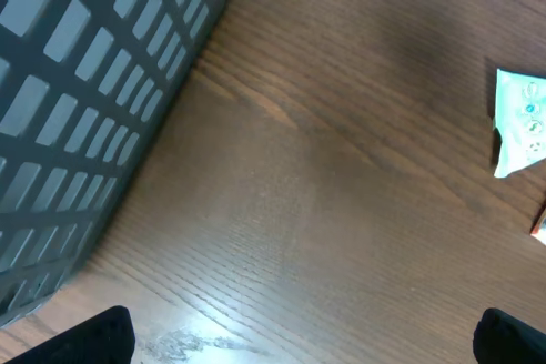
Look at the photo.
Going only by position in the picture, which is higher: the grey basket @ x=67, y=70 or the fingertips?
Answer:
the grey basket @ x=67, y=70
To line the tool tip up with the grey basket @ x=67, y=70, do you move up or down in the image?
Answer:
up
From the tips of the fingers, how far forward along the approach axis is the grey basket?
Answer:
102mm
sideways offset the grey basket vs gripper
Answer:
left: 107mm
